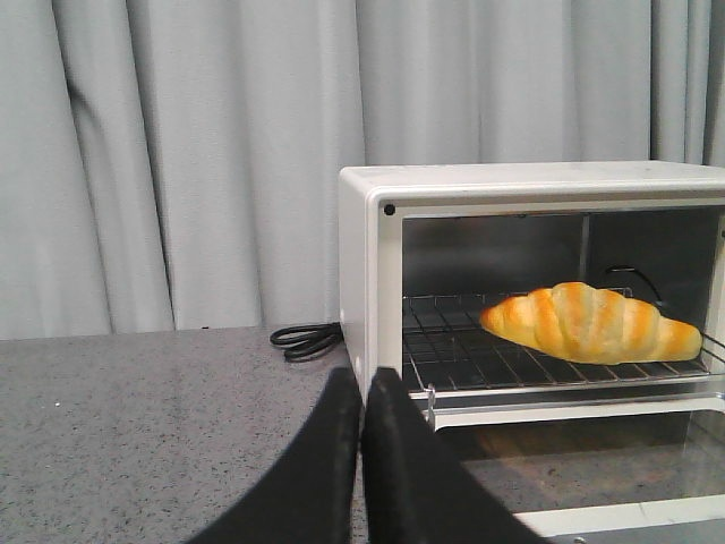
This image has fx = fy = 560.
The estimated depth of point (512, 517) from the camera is 6.6 centimetres.
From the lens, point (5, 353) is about 62.7 centimetres away.
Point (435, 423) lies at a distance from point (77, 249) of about 48.3 centimetres.
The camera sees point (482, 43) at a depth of 70.2 centimetres.
